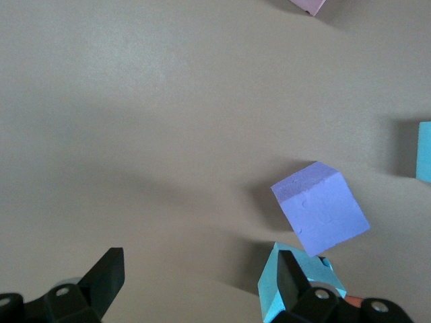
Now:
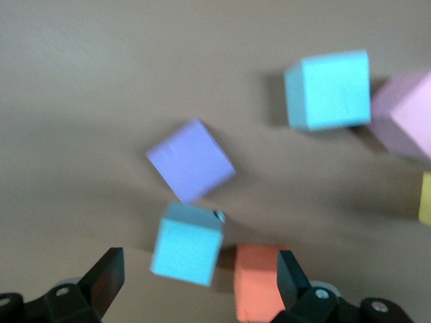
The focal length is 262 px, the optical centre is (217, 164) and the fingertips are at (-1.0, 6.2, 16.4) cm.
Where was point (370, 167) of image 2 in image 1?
out of view
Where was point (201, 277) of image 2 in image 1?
out of view
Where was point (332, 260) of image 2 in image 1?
out of view
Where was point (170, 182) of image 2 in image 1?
[298, 231]
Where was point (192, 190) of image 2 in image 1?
[321, 243]
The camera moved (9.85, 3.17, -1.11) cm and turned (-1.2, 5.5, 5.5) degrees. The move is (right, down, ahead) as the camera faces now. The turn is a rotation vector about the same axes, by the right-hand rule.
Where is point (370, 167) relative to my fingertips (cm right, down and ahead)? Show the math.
In image 1: out of view, so can't triangulate
Estimated depth ≈ 30.9 cm
Right of the camera ≈ 18.2 cm
Down from the camera ≈ 0.4 cm
Offset = (right, down, depth) − fingertips = (18.2, 0.4, 30.9) − (-1.0, 6.2, 16.4) = (19.2, -5.8, 14.5) cm
Between the fingers? no
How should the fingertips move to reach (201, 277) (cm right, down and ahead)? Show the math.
In image 1: out of view, so can't triangulate
Estimated depth ≈ 26.1 cm
Right of the camera ≈ -1.7 cm
Down from the camera ≈ 11.4 cm
Offset = (right, down, depth) − fingertips = (-1.7, 11.4, 26.1) − (-1.0, 6.2, 16.4) = (-0.7, 5.2, 9.7) cm
Between the fingers? no
